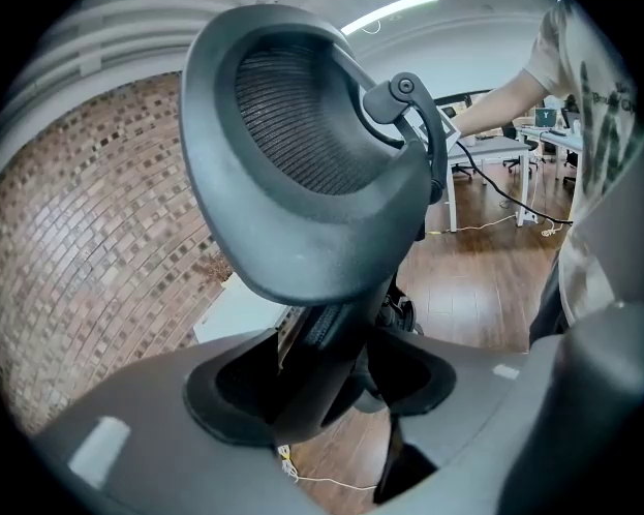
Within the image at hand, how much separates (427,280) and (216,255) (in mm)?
1549

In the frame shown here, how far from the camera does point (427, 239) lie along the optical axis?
1.428m

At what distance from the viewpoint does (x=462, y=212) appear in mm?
1399

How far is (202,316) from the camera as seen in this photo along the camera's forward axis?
2.560 ft

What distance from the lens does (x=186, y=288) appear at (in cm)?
73.3

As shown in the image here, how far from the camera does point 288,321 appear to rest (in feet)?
4.255

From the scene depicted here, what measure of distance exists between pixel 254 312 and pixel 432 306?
1.131 m

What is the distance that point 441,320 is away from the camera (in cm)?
85.0

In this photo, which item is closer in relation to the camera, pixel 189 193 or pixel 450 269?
pixel 189 193

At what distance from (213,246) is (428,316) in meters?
1.495

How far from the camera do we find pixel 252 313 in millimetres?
615

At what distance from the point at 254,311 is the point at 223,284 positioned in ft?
1.095

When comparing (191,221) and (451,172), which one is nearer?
(191,221)

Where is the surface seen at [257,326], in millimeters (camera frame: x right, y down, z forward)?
(-244, 263, 543)

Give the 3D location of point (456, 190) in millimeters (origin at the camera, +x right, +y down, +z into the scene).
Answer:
(1949, -964, 1732)

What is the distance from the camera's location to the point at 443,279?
40.75 inches
